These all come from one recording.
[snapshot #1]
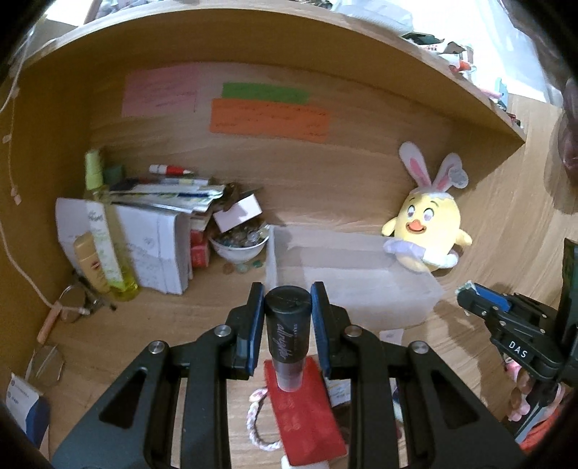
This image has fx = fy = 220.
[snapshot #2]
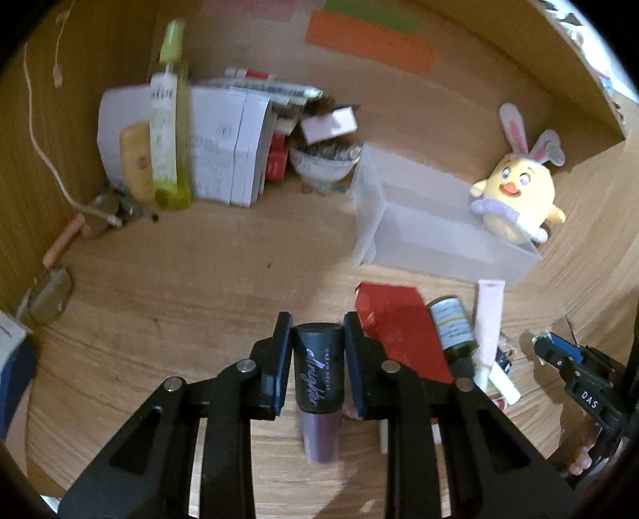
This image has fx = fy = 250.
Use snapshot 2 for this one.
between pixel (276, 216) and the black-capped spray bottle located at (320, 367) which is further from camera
pixel (276, 216)

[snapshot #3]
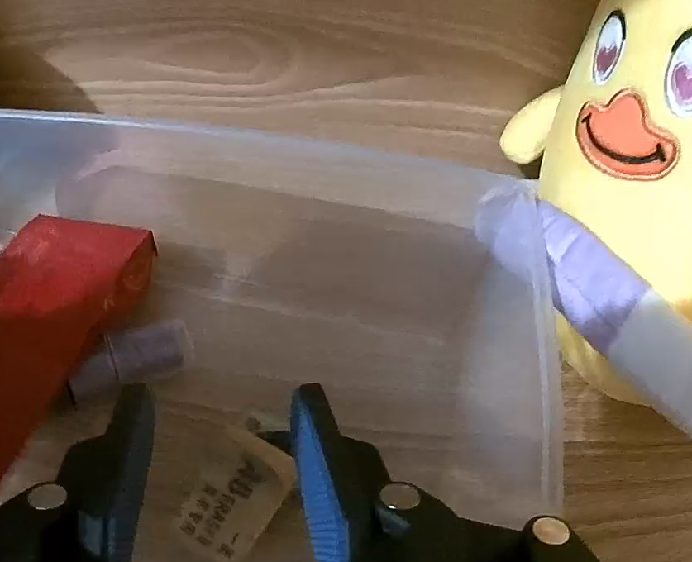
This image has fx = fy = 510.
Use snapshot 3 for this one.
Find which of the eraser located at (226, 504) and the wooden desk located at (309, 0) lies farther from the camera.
the wooden desk

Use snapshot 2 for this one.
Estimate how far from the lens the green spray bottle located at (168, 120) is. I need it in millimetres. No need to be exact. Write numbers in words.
one hundred eighty-two millimetres

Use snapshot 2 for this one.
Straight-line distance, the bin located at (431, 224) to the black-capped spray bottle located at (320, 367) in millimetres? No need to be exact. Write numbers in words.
one hundred seventy-two millimetres

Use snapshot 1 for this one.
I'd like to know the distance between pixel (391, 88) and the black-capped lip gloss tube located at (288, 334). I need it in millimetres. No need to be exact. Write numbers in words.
four hundred twelve millimetres

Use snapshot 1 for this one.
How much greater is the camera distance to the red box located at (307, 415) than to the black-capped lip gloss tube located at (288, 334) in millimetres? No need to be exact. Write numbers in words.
forty-eight millimetres

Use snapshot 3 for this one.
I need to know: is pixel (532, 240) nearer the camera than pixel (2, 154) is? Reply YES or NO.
YES

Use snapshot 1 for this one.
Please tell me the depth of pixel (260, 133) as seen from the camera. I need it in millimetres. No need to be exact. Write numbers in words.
three hundred fifty-six millimetres

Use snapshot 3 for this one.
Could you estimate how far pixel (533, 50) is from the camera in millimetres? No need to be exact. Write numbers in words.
two hundred twenty-eight millimetres

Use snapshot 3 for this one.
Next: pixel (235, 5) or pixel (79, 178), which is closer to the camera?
pixel (79, 178)

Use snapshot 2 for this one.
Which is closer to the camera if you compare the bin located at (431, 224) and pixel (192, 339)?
pixel (192, 339)

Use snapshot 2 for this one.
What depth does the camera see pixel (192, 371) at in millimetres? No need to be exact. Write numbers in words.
one hundred forty millimetres

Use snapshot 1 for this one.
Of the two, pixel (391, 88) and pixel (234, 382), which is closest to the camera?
pixel (234, 382)

